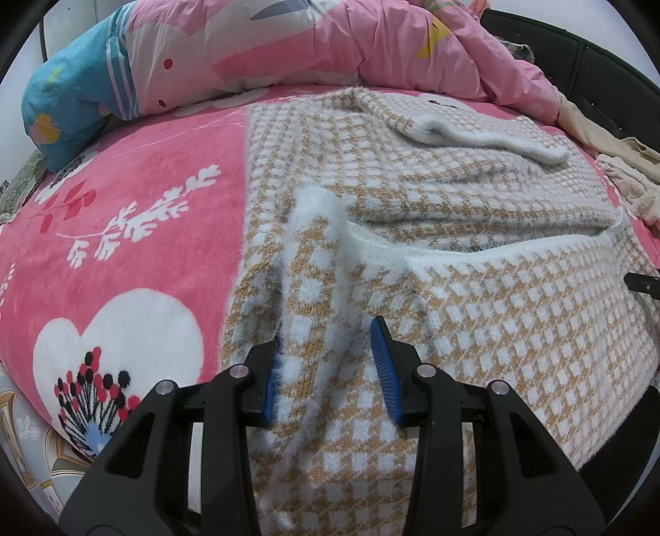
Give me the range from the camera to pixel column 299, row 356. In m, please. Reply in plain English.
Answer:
Along the camera's viewing axis, pixel column 299, row 356 is 0.085 metres out.
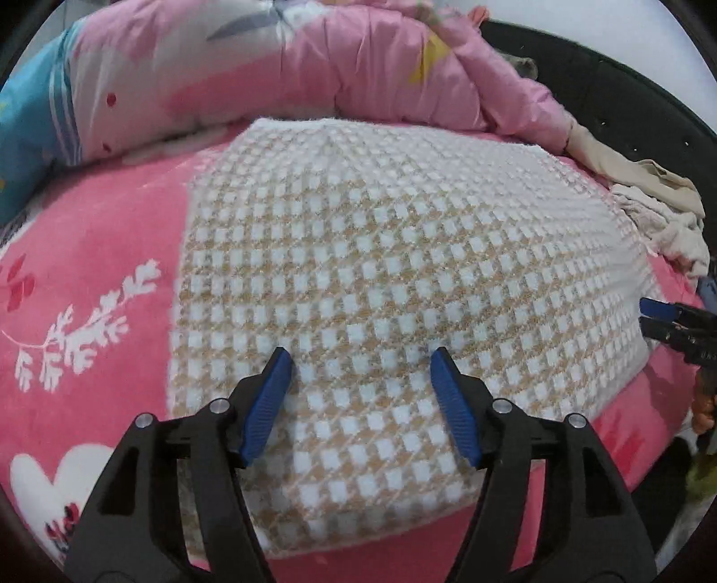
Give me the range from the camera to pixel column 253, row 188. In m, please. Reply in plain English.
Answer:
Along the camera's viewing axis, pixel column 253, row 188 is 0.157 metres out.
